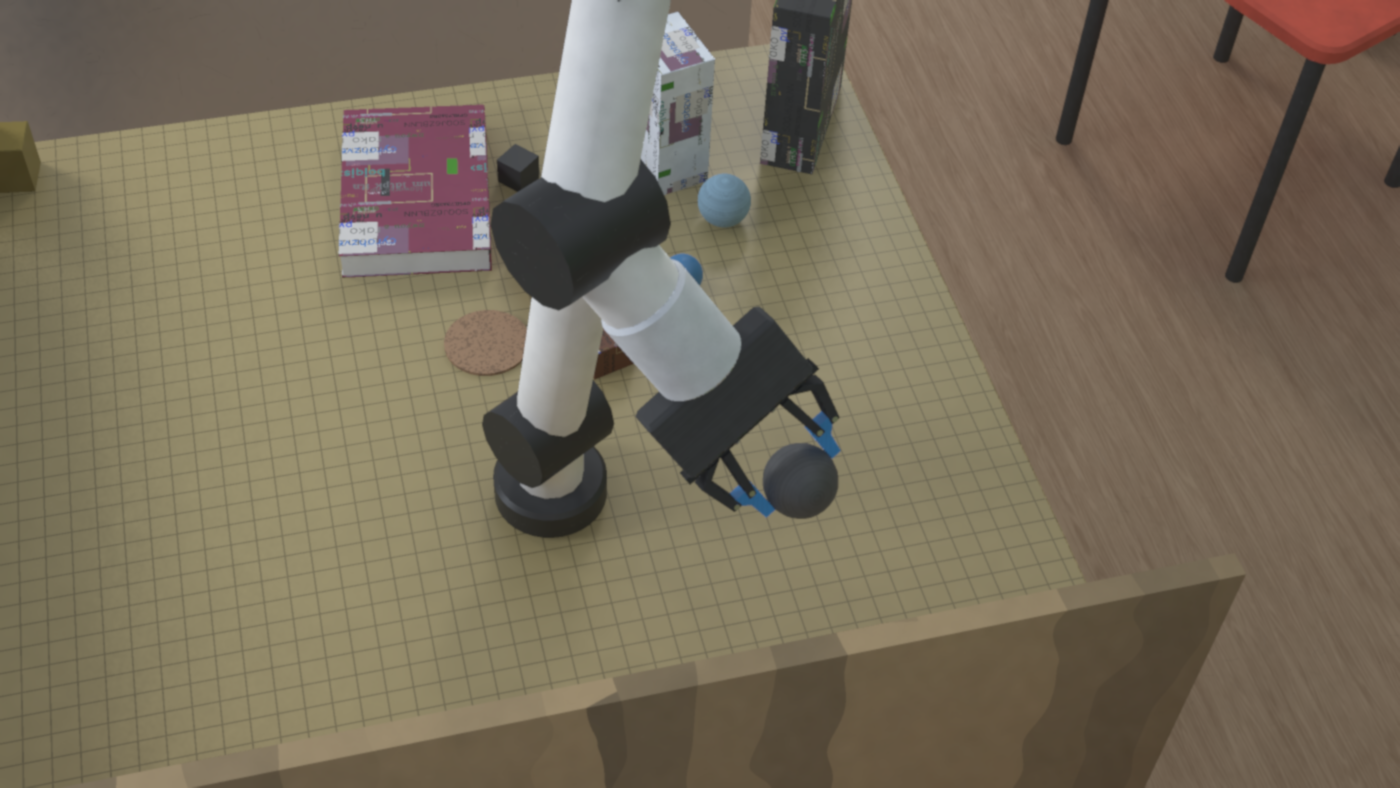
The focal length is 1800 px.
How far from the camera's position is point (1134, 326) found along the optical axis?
8.908ft

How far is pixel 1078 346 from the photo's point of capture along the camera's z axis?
2684mm

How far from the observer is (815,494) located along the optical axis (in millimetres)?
1313

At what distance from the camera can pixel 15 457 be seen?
1.69 m

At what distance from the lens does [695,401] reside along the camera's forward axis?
1253 millimetres

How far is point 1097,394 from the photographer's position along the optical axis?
8.611 ft

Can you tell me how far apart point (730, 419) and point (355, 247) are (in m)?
0.70

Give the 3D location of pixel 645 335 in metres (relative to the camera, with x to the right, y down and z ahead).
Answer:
(-0.036, -0.039, 1.197)

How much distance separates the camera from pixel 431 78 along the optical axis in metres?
2.47

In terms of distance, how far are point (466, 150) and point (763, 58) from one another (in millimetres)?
390

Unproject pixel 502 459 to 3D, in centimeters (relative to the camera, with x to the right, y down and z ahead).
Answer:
(-17.7, 5.9, 161.1)

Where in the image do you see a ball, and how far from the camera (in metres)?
(724,200), 1.883 metres

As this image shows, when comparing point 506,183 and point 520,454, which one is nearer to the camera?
point 520,454

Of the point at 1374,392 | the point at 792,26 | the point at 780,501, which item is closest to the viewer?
the point at 780,501

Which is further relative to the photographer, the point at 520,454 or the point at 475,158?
the point at 475,158

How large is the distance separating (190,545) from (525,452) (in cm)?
32.9

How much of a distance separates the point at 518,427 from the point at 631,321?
38.3 centimetres

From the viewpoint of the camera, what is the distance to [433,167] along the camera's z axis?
1921 millimetres

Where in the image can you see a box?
(803, 80)
